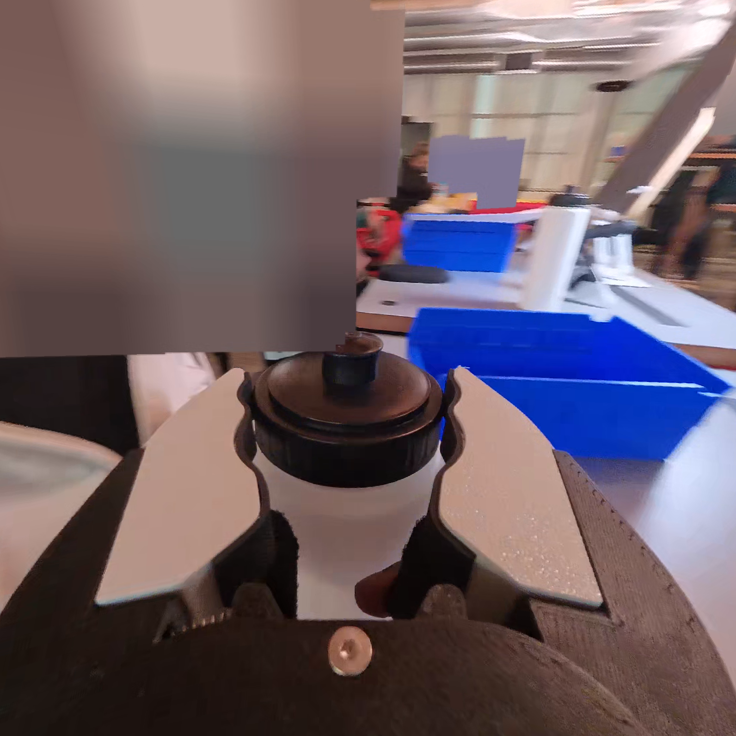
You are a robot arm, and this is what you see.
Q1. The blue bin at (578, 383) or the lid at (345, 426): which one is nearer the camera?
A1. lid

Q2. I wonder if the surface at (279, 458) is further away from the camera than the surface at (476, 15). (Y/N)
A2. N.

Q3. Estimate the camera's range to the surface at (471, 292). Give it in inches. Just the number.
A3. 35.3

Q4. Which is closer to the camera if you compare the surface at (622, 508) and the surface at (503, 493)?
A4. surface at (503, 493)

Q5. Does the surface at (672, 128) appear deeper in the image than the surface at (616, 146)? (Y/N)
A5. N.

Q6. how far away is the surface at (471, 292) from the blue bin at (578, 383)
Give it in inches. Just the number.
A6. 22.3

